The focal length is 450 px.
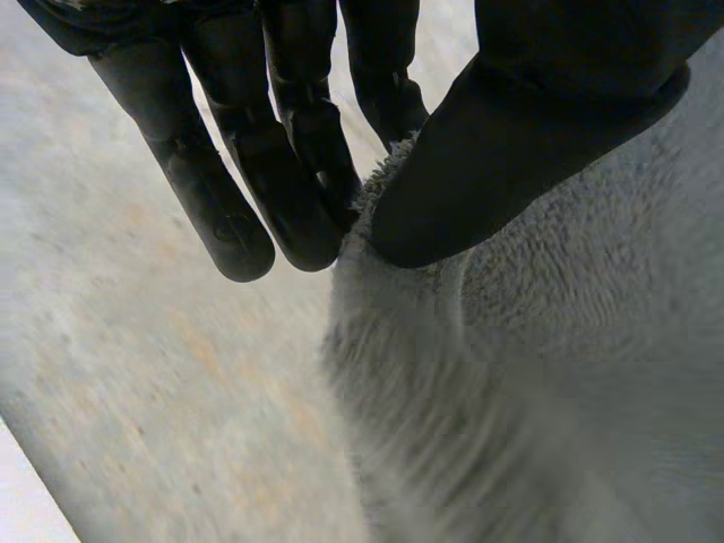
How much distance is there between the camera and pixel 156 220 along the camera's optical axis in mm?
543

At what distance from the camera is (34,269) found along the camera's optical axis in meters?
0.511

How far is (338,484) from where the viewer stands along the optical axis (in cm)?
50.1

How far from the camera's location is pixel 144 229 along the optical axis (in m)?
0.539

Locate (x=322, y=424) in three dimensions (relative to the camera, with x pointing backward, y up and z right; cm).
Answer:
(-51.1, -17.2, -4.6)

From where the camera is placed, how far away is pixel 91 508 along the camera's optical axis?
463 millimetres

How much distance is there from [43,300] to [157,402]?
17.7cm

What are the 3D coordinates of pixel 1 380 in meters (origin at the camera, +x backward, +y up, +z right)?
(-0.478, -0.115, -0.392)

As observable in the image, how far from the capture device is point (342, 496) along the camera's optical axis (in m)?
0.499

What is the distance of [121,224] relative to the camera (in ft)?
1.762

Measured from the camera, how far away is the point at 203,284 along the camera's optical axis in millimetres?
531

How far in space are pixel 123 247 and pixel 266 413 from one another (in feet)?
0.860

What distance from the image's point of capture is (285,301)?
53.7cm

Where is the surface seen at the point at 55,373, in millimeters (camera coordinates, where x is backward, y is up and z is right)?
(-488, -109, -341)

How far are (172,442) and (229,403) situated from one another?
2.86 inches

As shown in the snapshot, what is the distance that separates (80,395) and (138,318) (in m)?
0.101

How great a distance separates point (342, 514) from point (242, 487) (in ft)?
0.377

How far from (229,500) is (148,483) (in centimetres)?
8.8
